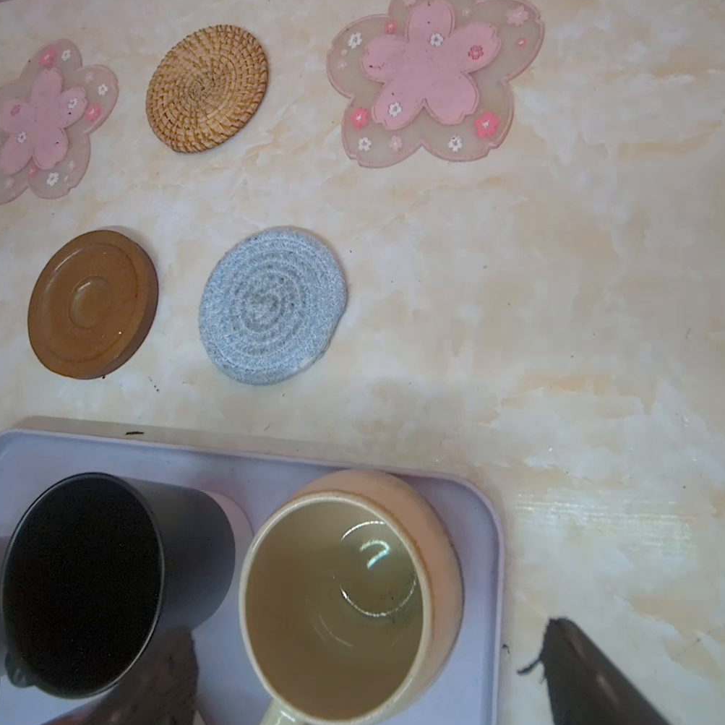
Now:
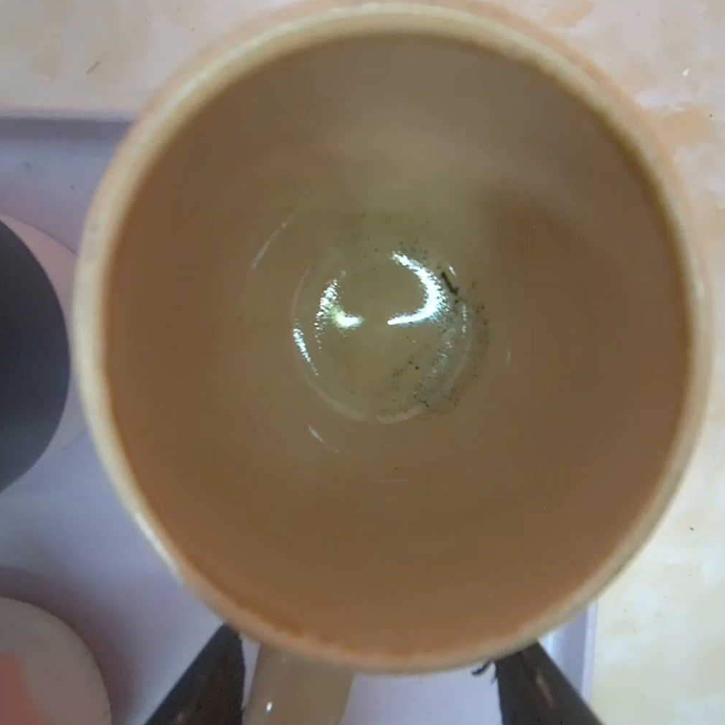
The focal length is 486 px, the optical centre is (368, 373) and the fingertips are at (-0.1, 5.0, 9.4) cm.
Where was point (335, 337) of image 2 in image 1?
[358, 576]
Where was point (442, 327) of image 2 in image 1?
[406, 575]
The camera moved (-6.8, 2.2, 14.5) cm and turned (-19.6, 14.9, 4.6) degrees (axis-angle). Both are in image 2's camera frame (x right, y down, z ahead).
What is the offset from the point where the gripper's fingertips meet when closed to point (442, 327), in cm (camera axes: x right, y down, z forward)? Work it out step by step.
In image 1: (406, 575)
Lens distortion: small
Corrected for the turn = (406, 575) rotated by (19.6, -14.9, -4.6) degrees = (288, 400)
Parallax in x = 288 - 442 = -154 px
Pixels from centre = 288 - 368 = -80 px
Depth = (focal length * move right - pixels from centre * move ahead) / parallax = (486 * (-6.8) - (-80) * 14.5) / (-154) = (-3304.8 - (-1160)) / (-154) = -2144.8 / (-154) = 13.9 cm
Right of the camera = (x - centre x) * depth / focal length = (442 - 368) * 13.9 / 486 = 2.1 cm
Down from the camera = (y - centre y) * depth / focal length = (327 - 373) * 13.9 / 486 = -1.3 cm
From the fingertips = (right, down, depth) - fingertips = (2.1, -1.3, 13.9) - (-0.1, 5.0, 9.4) = (2.2, -6.3, 4.5) cm
Between the fingers? no
